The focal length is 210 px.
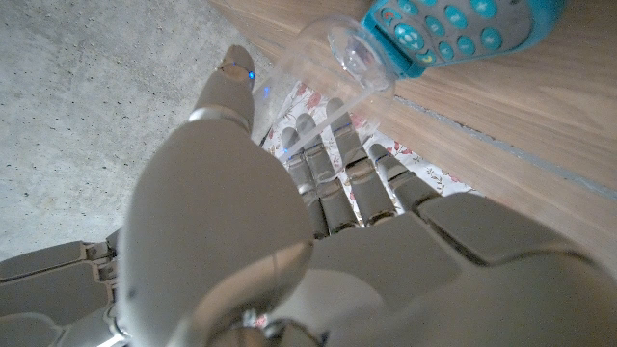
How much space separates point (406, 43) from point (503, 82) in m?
0.068

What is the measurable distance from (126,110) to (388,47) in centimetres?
79.4

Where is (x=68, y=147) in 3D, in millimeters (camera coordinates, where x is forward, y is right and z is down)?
(625, -684, -84)

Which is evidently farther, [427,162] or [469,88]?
[427,162]

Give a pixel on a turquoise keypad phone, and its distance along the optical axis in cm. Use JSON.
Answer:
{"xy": [453, 28], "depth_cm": 9.8}

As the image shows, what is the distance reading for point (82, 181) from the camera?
68.9 cm

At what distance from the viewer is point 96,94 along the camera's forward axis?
1.964 feet

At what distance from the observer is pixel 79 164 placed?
0.660 m

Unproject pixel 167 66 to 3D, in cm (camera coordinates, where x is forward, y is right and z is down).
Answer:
(65.2, -41.5, -31.4)

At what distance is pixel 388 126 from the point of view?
1.499 ft

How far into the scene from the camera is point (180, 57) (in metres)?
0.659

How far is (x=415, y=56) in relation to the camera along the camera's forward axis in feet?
0.442

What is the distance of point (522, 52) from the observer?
0.363 ft

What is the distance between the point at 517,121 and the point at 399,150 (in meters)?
0.387

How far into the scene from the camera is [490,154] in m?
0.239

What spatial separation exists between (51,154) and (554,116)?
0.996 m

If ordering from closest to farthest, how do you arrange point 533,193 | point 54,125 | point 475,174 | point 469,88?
point 469,88, point 533,193, point 475,174, point 54,125

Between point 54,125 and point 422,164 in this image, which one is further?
point 54,125
